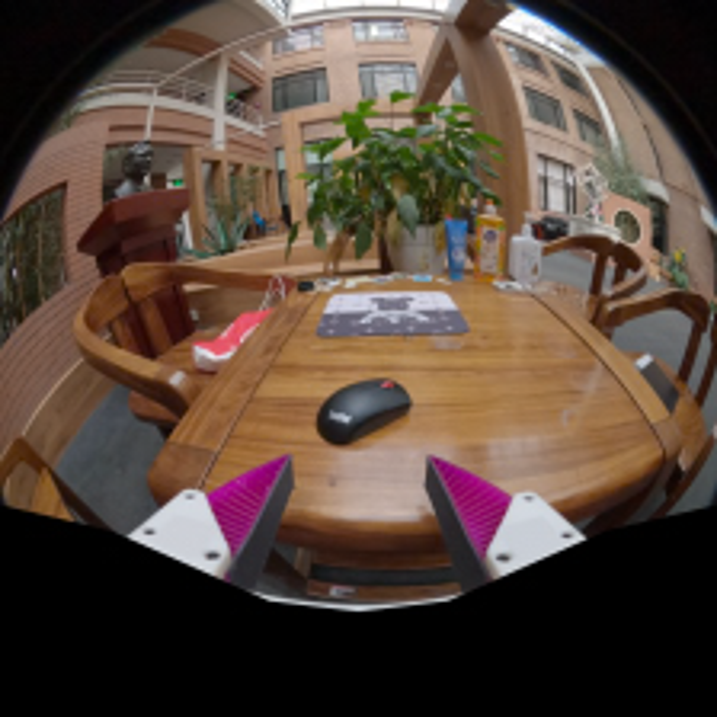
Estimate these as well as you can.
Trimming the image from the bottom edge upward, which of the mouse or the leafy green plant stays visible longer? the leafy green plant
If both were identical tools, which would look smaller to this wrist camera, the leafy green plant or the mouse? the leafy green plant
